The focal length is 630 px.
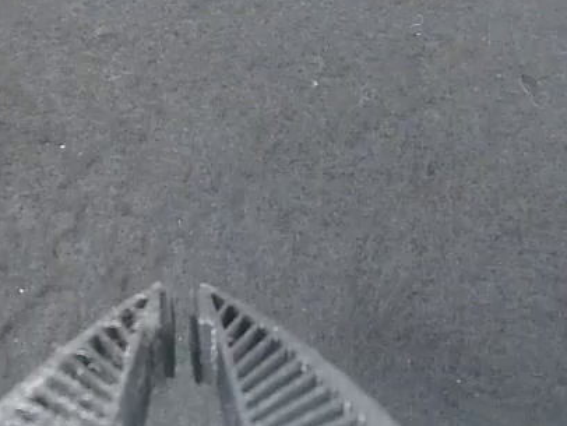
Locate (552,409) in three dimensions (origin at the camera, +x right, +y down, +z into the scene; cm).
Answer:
(7.3, 5.4, 18.1)

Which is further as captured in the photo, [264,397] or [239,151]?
[239,151]

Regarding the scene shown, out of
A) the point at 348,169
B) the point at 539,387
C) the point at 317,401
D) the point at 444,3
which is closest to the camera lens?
the point at 317,401

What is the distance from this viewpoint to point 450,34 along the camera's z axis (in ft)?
0.788

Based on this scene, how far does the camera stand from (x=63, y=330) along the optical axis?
18.3 centimetres

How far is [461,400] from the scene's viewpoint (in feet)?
0.593

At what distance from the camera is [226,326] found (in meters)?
0.128

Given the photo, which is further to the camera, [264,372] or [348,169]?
[348,169]

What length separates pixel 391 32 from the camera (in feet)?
0.787

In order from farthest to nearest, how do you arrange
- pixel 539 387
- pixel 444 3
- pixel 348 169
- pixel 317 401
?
pixel 444 3, pixel 348 169, pixel 539 387, pixel 317 401

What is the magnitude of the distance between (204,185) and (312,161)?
0.121 feet

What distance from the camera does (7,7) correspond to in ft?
0.790

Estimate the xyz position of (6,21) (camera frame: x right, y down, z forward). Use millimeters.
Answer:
(-107, -74, 238)

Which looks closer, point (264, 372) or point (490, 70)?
point (264, 372)

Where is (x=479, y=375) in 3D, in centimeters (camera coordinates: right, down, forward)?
(5.5, 4.6, 18.4)

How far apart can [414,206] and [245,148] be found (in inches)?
2.30

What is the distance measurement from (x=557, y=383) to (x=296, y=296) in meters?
0.076

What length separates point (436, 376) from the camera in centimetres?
18.3

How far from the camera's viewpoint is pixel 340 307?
0.627ft

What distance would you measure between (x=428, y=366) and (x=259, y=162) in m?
0.083

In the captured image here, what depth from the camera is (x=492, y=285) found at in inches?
7.74

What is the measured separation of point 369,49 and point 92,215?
0.116m

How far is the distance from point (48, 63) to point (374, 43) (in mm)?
121
